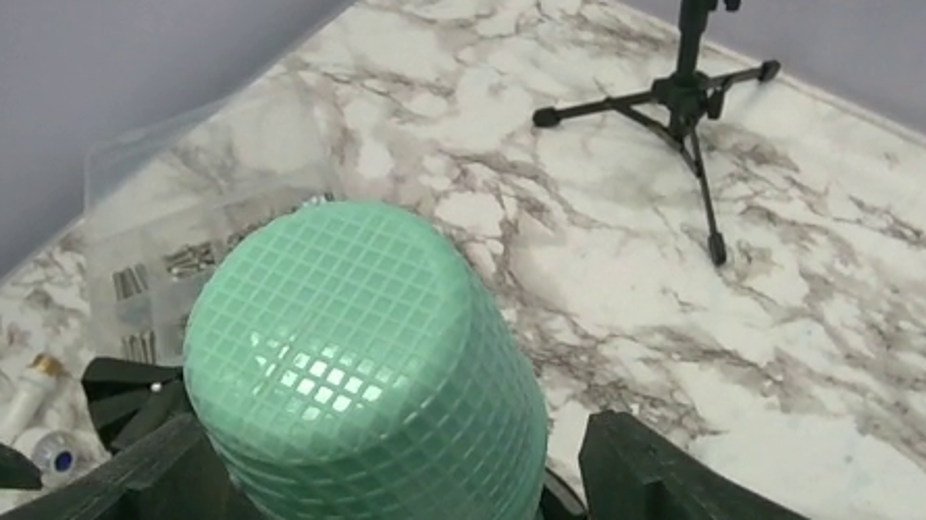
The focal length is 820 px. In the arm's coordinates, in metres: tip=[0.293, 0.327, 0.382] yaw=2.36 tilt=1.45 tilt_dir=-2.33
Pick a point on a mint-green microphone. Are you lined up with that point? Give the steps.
Mint-green microphone: at (365, 396)
Where the gripper would land if it went straight down: (404, 430)
Offset right in the picture ≈ 0.007 m (measured parallel to the ground, though from here the point appears left of the landing spot)
Offset up in the picture ≈ -0.024 m (measured parallel to the ground, though from here the point appears above the landing spot)
Picture right, in the arm's axes = (cos(yaw), sin(yaw)) = (cos(2.36), sin(2.36)) = (-0.710, 0.704)
Picture up, in the arm's axes = (-sin(yaw), cos(yaw)) = (-0.704, -0.710)
Move = offset right × picture right + offset up × picture up = 0.007 × (-0.710, 0.704) + (-0.024) × (-0.704, -0.710) = (0.012, 0.022) m
Target = tip + move = (0.293, 0.327) + (0.012, 0.022) = (0.305, 0.349) m
Length of the move = √(0.012² + 0.022²) = 0.025 m
Lined up (within 0.02 m)? 0.025 ≥ 0.02, so no
